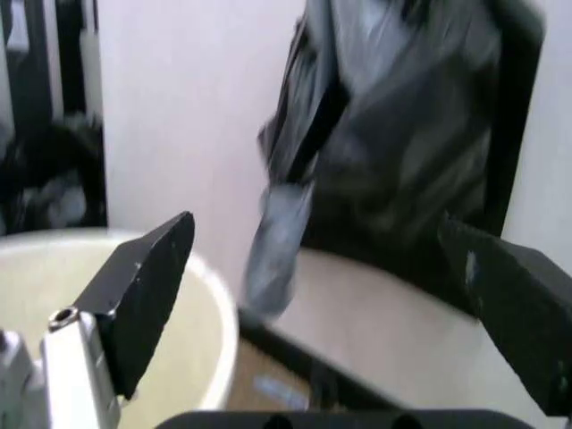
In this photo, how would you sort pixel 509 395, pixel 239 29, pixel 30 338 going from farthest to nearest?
pixel 239 29 → pixel 509 395 → pixel 30 338

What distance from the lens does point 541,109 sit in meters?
0.328

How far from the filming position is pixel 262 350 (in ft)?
1.997

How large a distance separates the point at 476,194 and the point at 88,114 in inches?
46.48

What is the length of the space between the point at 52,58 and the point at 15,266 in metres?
0.862

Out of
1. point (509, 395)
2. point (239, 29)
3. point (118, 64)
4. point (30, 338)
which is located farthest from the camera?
point (118, 64)

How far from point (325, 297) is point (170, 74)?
48.4 centimetres

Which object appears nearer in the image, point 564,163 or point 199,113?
point 564,163

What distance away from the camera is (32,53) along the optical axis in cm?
83.2

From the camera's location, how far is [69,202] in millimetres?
792

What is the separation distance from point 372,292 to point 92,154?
84.5cm

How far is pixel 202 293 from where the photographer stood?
0.863ft

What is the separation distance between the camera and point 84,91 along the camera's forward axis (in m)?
1.013

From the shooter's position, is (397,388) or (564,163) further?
(397,388)

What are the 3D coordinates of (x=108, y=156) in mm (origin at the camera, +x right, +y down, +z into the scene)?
(-483, -129, 807)

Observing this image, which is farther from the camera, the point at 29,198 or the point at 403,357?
the point at 29,198

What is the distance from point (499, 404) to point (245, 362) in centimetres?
42.1

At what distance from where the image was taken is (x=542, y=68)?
32.3 cm

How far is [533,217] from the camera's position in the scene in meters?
0.346

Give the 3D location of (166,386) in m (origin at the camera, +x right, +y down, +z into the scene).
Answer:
(-0.114, 0.124, 0.286)

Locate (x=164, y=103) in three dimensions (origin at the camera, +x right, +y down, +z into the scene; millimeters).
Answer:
(-265, -196, 657)

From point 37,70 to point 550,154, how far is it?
46.74 inches

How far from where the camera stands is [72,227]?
2.613ft
